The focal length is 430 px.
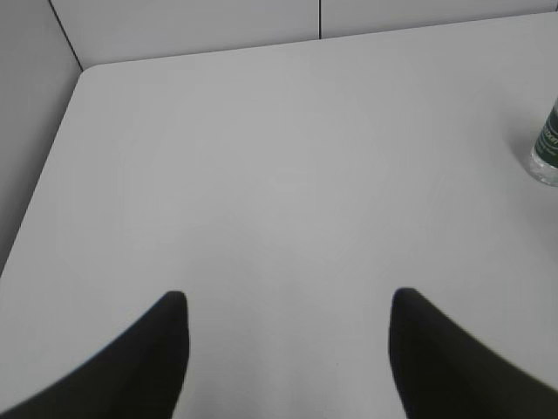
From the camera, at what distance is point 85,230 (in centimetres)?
48.6

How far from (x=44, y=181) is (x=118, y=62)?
27.7 cm

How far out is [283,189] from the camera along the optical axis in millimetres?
502

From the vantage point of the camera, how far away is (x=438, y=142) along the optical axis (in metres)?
0.534

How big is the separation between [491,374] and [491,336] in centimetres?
33.5

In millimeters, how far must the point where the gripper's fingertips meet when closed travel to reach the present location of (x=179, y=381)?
32

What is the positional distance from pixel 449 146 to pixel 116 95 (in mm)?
488

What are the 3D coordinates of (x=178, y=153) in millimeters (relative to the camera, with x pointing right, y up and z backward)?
(-132, 55, -562)

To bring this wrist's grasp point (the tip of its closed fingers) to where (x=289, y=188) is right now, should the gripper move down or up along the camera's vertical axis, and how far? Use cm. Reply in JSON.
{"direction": "up", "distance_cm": 4.4}

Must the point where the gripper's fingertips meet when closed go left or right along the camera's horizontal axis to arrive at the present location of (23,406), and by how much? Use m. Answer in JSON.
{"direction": "left", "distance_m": 0.044}

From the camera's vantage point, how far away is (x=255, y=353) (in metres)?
0.374

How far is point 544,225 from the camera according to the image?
17.26 inches

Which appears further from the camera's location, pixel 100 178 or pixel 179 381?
pixel 100 178

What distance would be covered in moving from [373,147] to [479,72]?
0.223 metres

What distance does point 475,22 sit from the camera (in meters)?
0.719

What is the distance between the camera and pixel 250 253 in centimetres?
44.5

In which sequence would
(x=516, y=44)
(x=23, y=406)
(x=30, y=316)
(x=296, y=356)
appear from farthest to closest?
(x=516, y=44) → (x=30, y=316) → (x=296, y=356) → (x=23, y=406)

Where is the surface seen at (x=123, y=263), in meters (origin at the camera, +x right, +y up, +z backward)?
(-0.163, -0.071, -0.451)

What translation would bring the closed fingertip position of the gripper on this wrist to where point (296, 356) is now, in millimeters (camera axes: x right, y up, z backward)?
(12, -103, -250)

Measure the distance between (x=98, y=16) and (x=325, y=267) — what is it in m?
0.537

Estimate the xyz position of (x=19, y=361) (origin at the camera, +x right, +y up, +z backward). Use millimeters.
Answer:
(-233, -149, -388)

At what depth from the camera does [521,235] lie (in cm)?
43.3

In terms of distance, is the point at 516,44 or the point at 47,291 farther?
the point at 516,44

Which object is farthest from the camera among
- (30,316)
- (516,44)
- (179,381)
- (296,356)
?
(516,44)

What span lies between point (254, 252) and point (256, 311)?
0.066 metres

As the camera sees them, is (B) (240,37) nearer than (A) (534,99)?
No

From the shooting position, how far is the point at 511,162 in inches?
19.69
